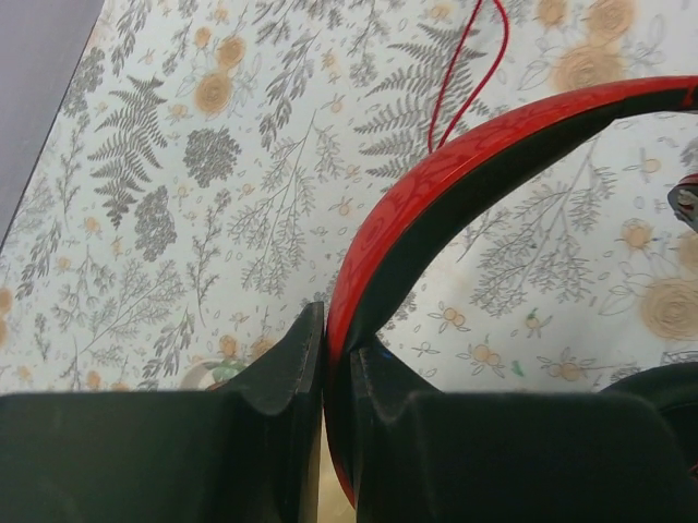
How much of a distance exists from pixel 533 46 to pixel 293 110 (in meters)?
0.20

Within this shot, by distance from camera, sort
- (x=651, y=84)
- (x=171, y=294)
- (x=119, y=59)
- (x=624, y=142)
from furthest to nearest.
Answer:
(x=119, y=59), (x=171, y=294), (x=624, y=142), (x=651, y=84)

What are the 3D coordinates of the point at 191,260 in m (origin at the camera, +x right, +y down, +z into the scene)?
(-0.143, -0.004, 0.409)

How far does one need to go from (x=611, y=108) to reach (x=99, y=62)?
1.675 feet

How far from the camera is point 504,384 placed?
1.034 feet

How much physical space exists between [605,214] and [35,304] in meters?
0.57

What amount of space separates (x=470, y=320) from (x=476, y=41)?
0.21 metres

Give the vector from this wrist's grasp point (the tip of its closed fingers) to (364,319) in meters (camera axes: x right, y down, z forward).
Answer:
(0.008, -0.004, -0.040)

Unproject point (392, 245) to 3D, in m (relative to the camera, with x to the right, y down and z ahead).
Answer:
(0.012, -0.005, 0.103)

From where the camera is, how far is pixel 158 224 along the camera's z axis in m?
0.42

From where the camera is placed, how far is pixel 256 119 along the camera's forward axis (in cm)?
38.8

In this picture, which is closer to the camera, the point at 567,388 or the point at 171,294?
the point at 567,388

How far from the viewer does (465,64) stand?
12.93 inches

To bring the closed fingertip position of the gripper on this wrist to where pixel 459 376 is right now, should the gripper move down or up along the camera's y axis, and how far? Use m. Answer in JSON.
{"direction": "down", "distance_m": 0.067}

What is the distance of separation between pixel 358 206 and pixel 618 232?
0.19m

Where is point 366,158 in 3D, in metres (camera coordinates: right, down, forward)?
(0.022, -0.088, 0.353)

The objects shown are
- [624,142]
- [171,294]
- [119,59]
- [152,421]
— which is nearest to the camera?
[152,421]

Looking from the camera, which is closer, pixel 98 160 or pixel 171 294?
pixel 171 294

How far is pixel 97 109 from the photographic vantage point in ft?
1.49

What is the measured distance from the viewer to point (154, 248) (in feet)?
1.39

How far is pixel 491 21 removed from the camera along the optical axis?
1.058 feet

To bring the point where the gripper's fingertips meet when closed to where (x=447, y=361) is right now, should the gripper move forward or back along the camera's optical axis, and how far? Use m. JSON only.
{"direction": "forward", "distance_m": 0.180}

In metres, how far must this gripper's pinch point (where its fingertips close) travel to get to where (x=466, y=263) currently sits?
0.20

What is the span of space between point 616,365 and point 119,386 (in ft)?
1.46

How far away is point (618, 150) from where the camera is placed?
293mm

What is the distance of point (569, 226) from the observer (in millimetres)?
303
